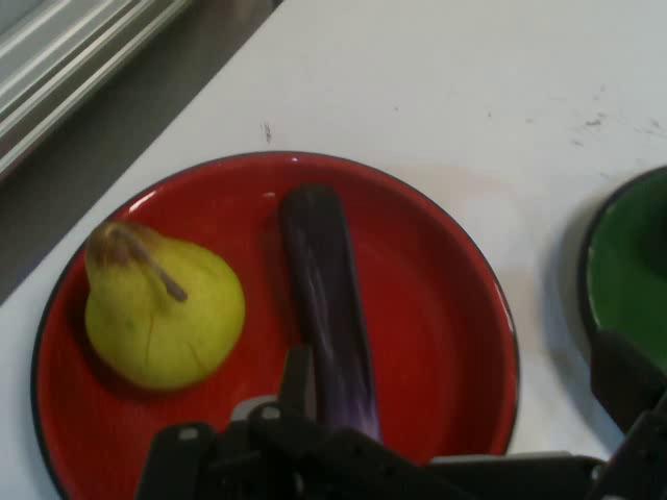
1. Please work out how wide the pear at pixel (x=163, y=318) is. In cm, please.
7.4 centimeters
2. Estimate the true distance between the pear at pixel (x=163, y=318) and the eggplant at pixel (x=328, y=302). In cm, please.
8.8 centimeters
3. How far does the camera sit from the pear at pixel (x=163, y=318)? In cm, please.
28.7 centimeters
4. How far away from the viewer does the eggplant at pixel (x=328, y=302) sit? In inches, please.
13.1 inches
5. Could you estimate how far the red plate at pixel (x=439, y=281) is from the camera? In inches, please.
14.6 inches
